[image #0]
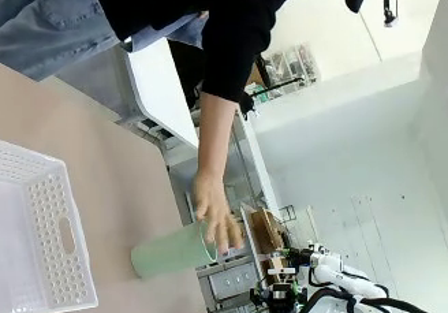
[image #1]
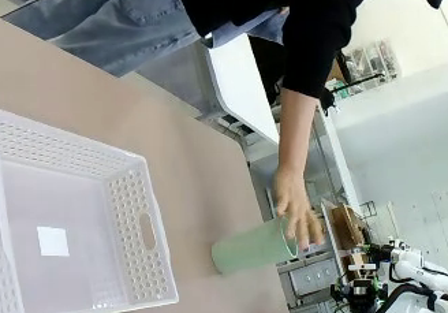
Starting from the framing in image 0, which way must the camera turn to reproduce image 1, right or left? left
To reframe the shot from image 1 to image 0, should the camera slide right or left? right
